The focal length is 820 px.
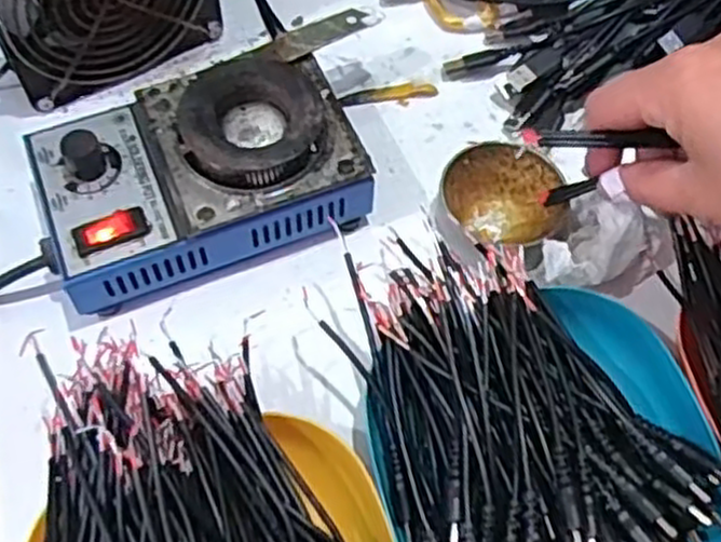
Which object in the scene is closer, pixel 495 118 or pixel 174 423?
pixel 174 423

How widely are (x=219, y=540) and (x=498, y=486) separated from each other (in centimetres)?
10.4

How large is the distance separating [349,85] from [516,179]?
0.11 meters

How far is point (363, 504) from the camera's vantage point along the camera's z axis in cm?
34.3

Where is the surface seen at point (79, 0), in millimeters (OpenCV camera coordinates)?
(-144, -138, 409)

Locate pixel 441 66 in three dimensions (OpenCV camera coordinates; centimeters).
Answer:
(4.8, -12.0, 47.4)

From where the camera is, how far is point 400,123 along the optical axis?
0.46 metres

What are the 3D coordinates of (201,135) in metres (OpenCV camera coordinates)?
(-0.073, -0.062, 0.369)

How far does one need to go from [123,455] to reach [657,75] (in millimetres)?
239

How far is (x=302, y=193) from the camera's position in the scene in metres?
0.38

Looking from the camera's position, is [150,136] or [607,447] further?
[150,136]

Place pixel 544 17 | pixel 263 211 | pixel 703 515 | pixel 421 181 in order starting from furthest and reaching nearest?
pixel 544 17
pixel 421 181
pixel 263 211
pixel 703 515

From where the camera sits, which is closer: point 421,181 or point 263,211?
point 263,211

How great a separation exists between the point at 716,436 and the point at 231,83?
0.874 feet

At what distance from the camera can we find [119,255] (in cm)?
36.4

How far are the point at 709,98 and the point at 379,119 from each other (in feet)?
0.68

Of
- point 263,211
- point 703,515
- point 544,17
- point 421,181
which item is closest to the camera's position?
point 703,515

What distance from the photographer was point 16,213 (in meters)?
0.42

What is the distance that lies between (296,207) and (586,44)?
200 mm

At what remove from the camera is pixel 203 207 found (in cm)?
37.6

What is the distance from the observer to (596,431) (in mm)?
332

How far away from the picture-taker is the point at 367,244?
0.42 meters

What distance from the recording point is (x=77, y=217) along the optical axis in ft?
1.23
